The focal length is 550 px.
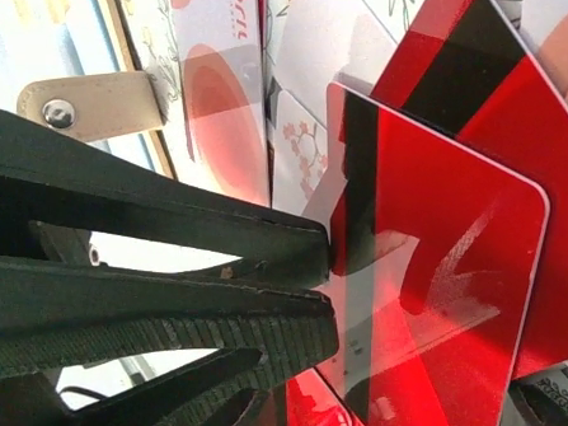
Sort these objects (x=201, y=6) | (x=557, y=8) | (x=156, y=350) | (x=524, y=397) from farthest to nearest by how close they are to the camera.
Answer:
1. (x=201, y=6)
2. (x=156, y=350)
3. (x=524, y=397)
4. (x=557, y=8)

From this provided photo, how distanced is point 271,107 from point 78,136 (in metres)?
0.088

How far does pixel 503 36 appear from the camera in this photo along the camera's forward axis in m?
0.067

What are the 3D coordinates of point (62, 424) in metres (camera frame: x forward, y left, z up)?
(0.124, 0.046, -0.045)

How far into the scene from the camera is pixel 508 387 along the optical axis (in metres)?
0.086

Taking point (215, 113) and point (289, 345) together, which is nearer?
point (289, 345)

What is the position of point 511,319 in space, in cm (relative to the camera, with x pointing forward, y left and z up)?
(8.1, -3.6, -1.7)

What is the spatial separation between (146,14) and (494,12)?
156 millimetres

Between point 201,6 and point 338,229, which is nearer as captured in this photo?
point 338,229

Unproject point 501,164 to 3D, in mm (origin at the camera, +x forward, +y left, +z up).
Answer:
(74, -31, 7)

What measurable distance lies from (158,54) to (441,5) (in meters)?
0.146

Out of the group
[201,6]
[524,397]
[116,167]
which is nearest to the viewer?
[524,397]

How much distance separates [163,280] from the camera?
0.101m

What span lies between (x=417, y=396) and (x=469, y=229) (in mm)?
46

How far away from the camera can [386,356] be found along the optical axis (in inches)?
4.68

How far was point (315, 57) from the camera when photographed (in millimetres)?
110

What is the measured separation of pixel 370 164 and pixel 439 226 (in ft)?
0.066

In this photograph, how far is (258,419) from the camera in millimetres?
87

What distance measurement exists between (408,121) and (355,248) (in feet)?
0.122

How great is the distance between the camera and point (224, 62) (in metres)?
0.150

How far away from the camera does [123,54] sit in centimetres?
22.3

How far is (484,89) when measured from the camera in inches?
2.86
